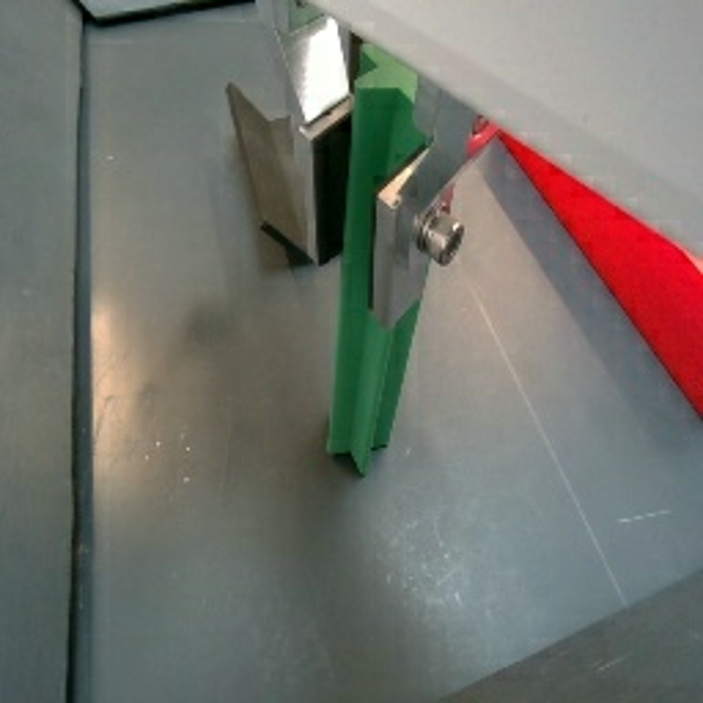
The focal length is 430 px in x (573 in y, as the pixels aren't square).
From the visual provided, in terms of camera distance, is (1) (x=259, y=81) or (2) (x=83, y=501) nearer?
(2) (x=83, y=501)

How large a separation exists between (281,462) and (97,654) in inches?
4.15

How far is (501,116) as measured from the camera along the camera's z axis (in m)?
0.068

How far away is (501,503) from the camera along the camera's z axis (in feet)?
0.740

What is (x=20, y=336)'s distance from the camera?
23.0cm

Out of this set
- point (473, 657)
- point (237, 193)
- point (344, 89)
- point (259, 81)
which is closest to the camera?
point (344, 89)

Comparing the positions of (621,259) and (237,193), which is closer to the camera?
(621,259)

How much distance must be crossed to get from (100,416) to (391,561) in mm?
174

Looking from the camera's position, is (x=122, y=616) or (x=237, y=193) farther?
(x=237, y=193)

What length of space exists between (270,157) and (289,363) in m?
0.128

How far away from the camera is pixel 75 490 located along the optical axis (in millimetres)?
225

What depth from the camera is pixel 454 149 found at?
10.3 centimetres

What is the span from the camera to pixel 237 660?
7.59 inches

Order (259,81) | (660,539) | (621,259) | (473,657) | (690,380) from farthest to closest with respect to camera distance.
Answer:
1. (259,81)
2. (621,259)
3. (690,380)
4. (660,539)
5. (473,657)

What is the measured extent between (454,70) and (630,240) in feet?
0.842

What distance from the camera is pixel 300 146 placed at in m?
0.140

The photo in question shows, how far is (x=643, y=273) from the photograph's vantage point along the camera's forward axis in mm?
264

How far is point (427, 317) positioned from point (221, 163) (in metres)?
0.189

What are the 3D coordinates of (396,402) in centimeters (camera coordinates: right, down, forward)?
(2.9, 2.1, 23.2)

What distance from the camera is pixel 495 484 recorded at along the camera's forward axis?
230mm

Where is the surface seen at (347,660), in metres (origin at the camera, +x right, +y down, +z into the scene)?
(0.002, 0.105, 0.193)

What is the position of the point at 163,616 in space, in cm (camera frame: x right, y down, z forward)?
(-8.5, 9.4, 20.0)

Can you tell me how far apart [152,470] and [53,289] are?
109 millimetres
